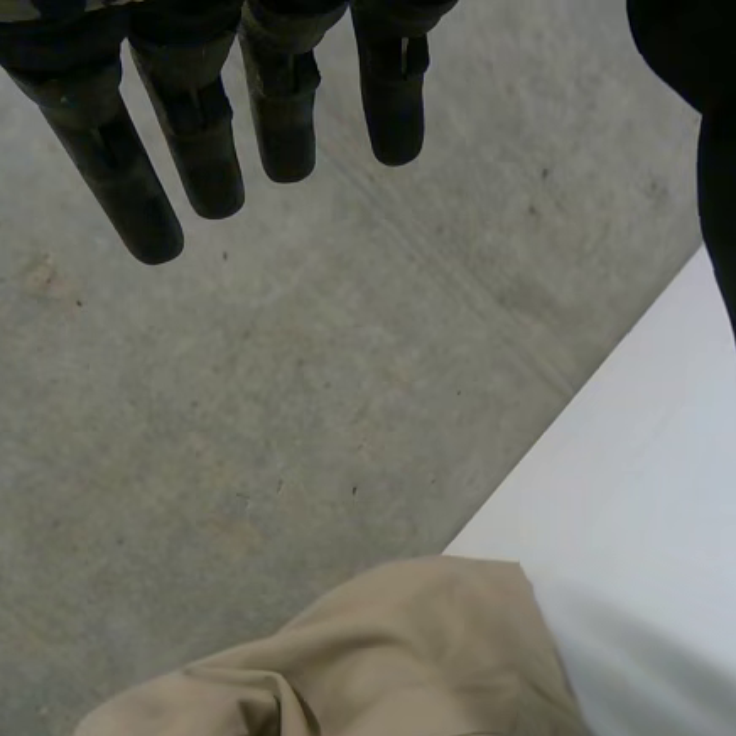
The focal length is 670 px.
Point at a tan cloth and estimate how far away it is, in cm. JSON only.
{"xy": [417, 676], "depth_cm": 29.7}
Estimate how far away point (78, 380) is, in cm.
53.8
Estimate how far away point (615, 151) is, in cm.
65.2
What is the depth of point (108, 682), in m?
0.55
